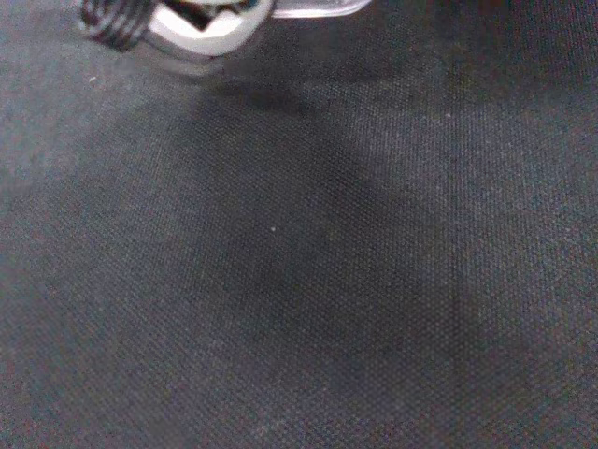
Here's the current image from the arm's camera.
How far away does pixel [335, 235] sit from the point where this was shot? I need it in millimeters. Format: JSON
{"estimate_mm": 114}

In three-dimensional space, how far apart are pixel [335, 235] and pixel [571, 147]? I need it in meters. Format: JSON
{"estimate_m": 0.050}

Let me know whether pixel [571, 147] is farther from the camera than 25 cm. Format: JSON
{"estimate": false}

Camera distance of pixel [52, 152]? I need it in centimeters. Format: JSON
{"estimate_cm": 13.8}

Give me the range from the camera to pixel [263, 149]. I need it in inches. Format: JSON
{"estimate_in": 5.0}

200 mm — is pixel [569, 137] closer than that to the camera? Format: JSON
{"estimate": true}

